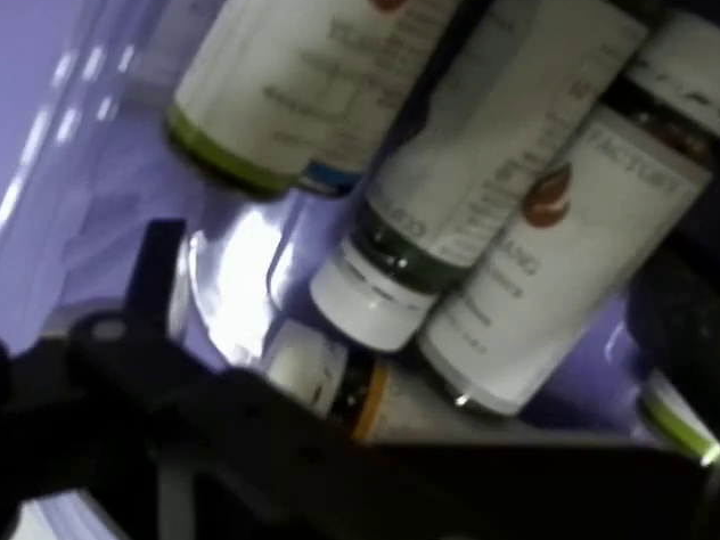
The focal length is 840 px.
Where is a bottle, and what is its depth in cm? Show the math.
Location: (624, 182)
Opposite edges: (545, 177), (647, 256)
Size in the image = sqrt((647 - 545)^2 + (256 - 177)^2) = 129 px
True size: about 2.2 cm
Distance = focal length * true size / size in the image = 840 * 2.2 / 129 = 14.3 cm
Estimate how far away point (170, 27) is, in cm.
16.7
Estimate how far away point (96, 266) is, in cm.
18.8
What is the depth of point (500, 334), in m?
0.148
